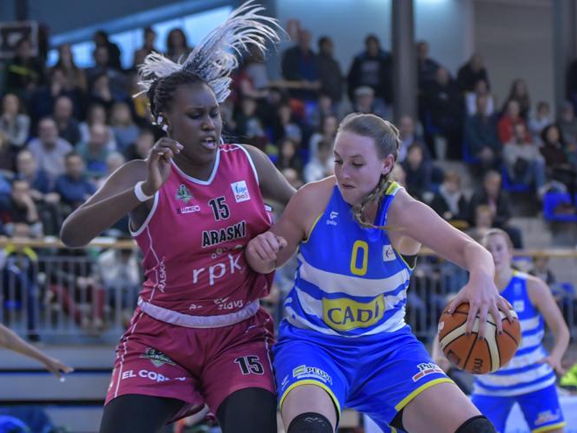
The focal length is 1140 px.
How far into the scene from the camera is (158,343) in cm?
514

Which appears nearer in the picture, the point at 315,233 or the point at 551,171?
the point at 315,233

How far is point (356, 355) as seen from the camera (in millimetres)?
5046

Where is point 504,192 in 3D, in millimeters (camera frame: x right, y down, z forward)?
(2603, -285, 13754)

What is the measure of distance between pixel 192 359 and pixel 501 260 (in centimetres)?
337

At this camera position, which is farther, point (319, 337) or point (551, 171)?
point (551, 171)

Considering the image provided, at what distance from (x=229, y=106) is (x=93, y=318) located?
12.5 feet

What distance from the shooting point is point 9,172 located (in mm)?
12024

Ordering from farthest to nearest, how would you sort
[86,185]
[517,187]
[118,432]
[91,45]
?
[91,45] > [517,187] > [86,185] > [118,432]

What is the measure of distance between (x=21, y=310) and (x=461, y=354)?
7.25 m

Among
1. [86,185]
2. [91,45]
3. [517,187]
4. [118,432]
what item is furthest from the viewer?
[91,45]

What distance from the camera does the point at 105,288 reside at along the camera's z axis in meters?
11.4

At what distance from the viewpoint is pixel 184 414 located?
17.2ft

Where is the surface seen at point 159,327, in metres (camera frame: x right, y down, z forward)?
(-0.58, 0.50, 5.17)

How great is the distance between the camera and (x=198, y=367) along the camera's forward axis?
516 centimetres

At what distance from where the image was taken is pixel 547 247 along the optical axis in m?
14.8

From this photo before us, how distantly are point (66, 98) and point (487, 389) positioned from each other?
22.2ft

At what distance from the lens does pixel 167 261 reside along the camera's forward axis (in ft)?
16.8

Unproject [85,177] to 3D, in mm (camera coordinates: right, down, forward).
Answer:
(-2160, -418, 12196)

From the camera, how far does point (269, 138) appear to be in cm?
1419

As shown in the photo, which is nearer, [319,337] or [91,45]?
[319,337]

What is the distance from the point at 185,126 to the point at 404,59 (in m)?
10.8

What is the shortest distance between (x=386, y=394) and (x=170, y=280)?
1.10 m
